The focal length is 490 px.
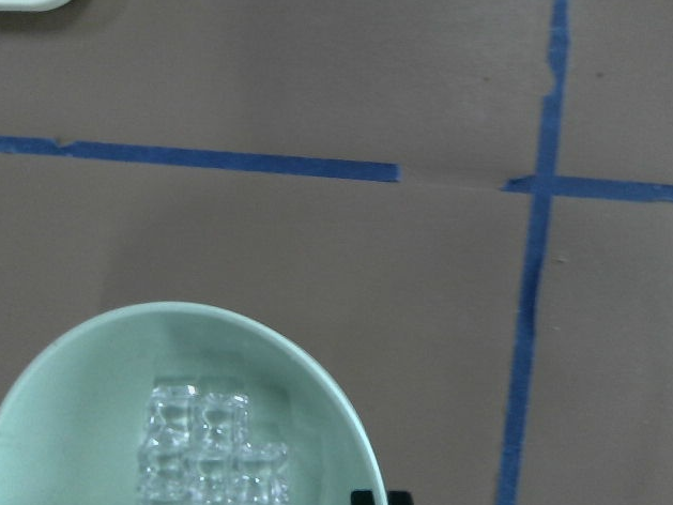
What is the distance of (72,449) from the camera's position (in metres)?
0.18

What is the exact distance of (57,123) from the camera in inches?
11.34

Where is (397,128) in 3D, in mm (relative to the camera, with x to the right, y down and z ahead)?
(32, -65, 261)

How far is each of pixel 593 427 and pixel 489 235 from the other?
0.347 ft

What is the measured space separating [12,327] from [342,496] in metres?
0.22

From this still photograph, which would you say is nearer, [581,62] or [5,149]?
[581,62]

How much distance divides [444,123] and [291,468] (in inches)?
7.12

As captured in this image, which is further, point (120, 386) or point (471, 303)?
point (471, 303)

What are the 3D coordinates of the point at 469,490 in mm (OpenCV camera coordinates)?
(66, 119, 247)

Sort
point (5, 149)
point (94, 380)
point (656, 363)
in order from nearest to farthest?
point (94, 380) < point (656, 363) < point (5, 149)

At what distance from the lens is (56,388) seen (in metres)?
0.18

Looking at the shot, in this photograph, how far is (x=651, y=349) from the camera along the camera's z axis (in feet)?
0.78

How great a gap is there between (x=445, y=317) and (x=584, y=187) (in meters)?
0.10

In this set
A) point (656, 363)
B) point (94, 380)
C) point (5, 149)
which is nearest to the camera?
point (94, 380)

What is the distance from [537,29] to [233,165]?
17.4 centimetres

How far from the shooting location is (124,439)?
194mm

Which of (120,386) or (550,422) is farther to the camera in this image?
(550,422)

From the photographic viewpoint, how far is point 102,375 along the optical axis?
18.4cm

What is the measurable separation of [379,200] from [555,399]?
0.436 ft

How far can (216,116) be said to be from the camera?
275 millimetres

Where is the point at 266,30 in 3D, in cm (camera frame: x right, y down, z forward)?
(-3.8, -12.3, 27.4)

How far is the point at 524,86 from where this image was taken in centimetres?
25.3

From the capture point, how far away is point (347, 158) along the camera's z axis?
0.26 metres
